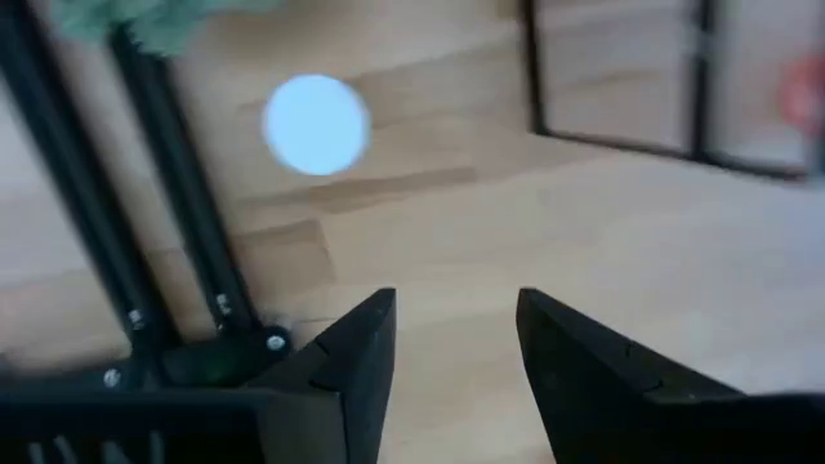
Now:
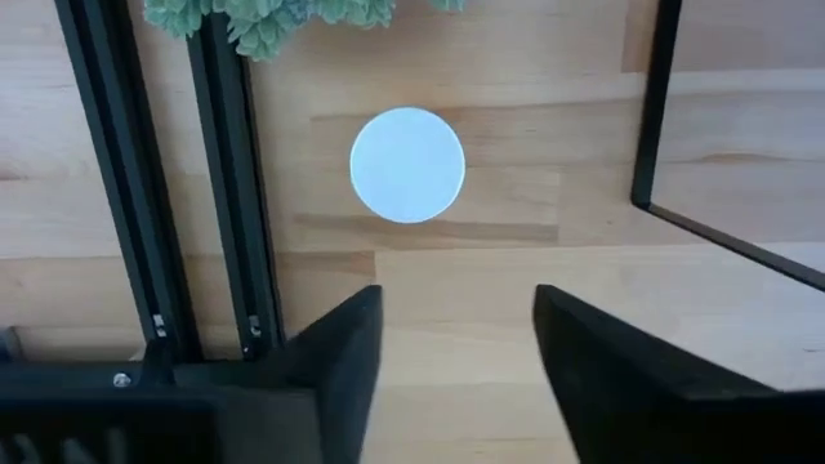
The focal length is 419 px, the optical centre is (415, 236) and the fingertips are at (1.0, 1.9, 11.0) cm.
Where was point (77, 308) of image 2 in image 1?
[58, 323]
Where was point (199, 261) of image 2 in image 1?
[161, 256]
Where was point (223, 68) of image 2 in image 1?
[143, 74]
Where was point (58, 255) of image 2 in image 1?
[28, 277]
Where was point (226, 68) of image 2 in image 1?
[146, 74]
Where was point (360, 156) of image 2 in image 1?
[285, 133]
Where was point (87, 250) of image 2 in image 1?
[55, 266]
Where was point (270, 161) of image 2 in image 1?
[208, 154]
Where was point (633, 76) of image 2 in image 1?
[509, 21]
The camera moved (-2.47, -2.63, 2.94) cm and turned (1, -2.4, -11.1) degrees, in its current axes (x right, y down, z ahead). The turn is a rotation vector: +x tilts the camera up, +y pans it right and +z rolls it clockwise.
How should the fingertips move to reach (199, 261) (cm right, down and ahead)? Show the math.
Same point in image 1: (161, 256)
Lens distortion: small
Without the rotation = (161, 256) rotated by (-1, 2.4, 11.1) degrees = (185, 216)
Parallax in y = 216 - 261 = -45 px
Pixels from centre = 216 - 236 = -20 px
Depth = (focal length · move down - pixels from centre · move ahead) / parallax = (419 · (-2.63) - (-20) · 2.94) / (-45) = (-1101.97 - (-58.8)) / (-45) = -1043.17 / (-45) = 23.2 cm
Right of the camera ≈ -12.2 cm
Down from the camera ≈ 1.4 cm
From the fingertips = (right, down, depth) - fingertips = (-12.2, 1.4, 23.2) - (1.0, 1.9, 11.0) = (-13.2, -0.5, 12.2) cm
Between the fingers? no
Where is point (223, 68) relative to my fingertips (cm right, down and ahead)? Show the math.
Same point in image 1: (143, 74)
Lens distortion: small
Without the rotation = (143, 74) rotated by (-1, 2.4, 11.1) degrees = (203, 40)
Parallax in y = 40 - 68 = -28 px
Pixels from centre = 40 - 236 = -196 px
Depth = (focal length · move down - pixels from centre · move ahead) / parallax = (419 · (-2.63) - (-196) · 2.94) / (-28) = (-1101.97 - (-576.24)) / (-28) = -525.73 / (-28) = 18.8 cm
Right of the camera ≈ -8.7 cm
Down from the camera ≈ -7.6 cm
From the fingertips = (right, down, depth) - fingertips = (-8.7, -7.6, 18.8) - (1.0, 1.9, 11.0) = (-9.7, -9.5, 7.8) cm
Between the fingers? no
